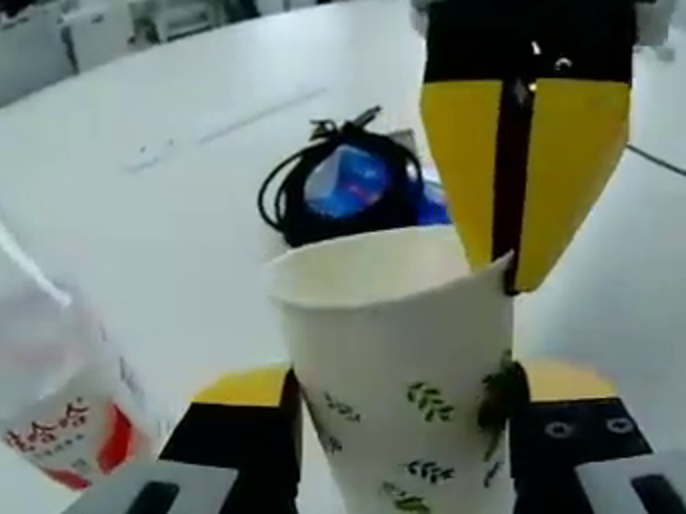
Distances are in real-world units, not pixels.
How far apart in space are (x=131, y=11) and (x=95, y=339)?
133.88 inches

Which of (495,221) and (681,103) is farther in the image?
(681,103)

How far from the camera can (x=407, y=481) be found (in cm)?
9.7

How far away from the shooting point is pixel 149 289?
0.273m

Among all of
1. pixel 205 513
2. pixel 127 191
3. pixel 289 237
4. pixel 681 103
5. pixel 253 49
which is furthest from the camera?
pixel 253 49

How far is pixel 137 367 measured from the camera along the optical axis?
22.5cm

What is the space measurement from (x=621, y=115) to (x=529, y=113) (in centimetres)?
2.2

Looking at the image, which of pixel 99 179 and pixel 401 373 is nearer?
pixel 401 373

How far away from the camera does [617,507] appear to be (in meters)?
0.048

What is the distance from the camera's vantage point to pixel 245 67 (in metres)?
0.646

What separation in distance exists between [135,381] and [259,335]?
0.120 metres

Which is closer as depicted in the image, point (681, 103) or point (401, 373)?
point (401, 373)

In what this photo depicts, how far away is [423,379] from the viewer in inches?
3.36

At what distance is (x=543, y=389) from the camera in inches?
3.53

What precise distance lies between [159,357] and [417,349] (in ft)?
0.651

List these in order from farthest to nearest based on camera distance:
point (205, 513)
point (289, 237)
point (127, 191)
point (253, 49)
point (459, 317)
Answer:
point (253, 49) > point (127, 191) > point (289, 237) > point (459, 317) > point (205, 513)

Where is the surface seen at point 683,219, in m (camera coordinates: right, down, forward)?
(0.294, -0.021, 0.282)

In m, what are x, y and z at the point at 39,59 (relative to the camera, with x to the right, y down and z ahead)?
(-0.766, -0.430, 0.753)

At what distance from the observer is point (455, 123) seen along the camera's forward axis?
0.289 ft

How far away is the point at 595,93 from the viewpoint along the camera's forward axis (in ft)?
0.224

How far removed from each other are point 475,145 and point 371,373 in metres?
0.053

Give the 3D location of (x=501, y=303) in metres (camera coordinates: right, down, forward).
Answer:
(0.034, 0.011, 0.089)

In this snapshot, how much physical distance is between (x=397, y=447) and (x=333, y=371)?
0.082 ft
